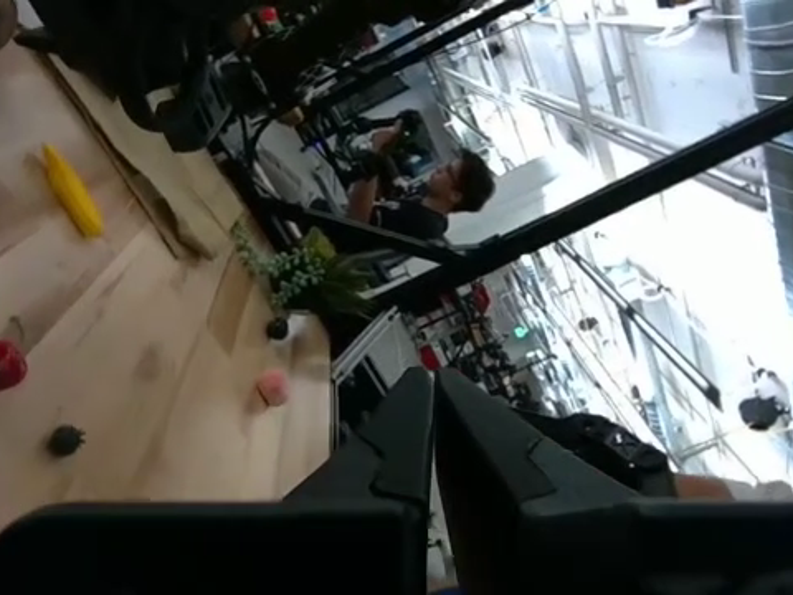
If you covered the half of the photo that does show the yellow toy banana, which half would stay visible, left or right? right
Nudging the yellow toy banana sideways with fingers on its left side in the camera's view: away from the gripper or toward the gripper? toward the gripper
